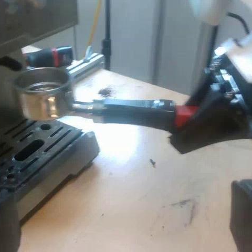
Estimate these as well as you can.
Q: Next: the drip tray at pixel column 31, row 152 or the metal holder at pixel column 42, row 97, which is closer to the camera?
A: The metal holder.
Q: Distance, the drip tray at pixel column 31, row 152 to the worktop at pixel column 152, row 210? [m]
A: Around 0.198 m.
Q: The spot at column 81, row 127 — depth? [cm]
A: Around 51.9 cm.
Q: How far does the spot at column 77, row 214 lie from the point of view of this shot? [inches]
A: Around 17.6 in.
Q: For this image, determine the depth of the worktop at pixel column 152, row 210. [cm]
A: Around 46.1 cm.
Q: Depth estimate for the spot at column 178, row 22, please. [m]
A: Around 1.351 m.
